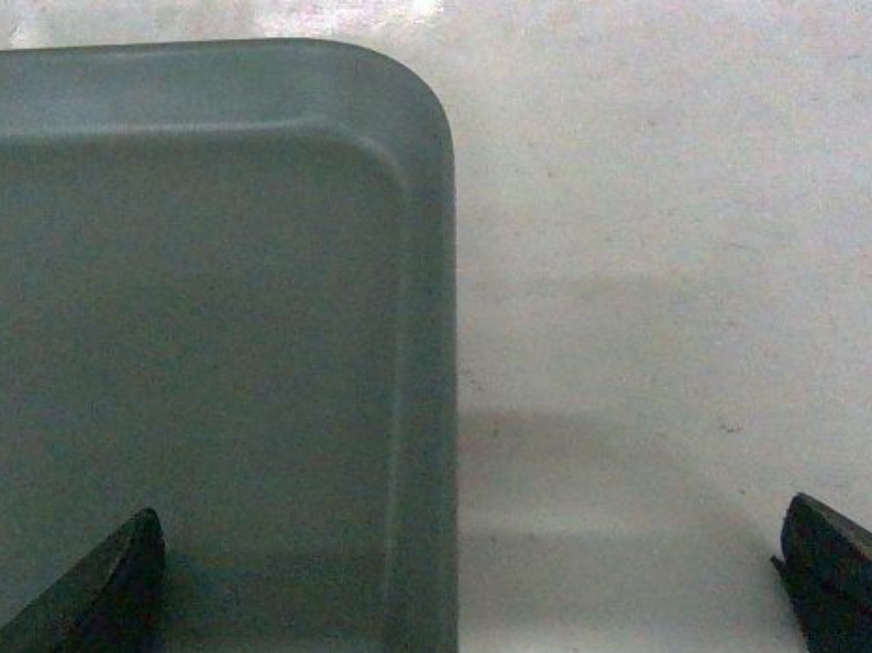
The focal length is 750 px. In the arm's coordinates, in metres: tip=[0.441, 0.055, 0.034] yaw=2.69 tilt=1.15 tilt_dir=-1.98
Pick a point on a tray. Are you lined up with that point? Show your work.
Tray: pixel (68, 309)
Spot straight below the gripper: (463, 527)
Gap right in the image: about -0.070 m
Gap up in the image: about 0.045 m
Image right, in the arm's axes = (cos(yaw), sin(yaw)) = (cos(2.69), sin(2.69)) = (-0.900, 0.436)
Image up, in the arm's axes = (-sin(yaw), cos(yaw)) = (-0.436, -0.900)
Move = gap right * image right + gap up * image up = -0.070 * (-0.900, 0.436) + 0.045 * (-0.436, -0.900) = (0.043, -0.071) m
New position = tip + move = (0.441, 0.055) + (0.043, -0.071) = (0.484, -0.016) m
Distance to move = sqrt(0.043^2 + (-0.071)^2) = 0.083 m
Lined up (within 0.02 m)? 0.083 >= 0.02, so no
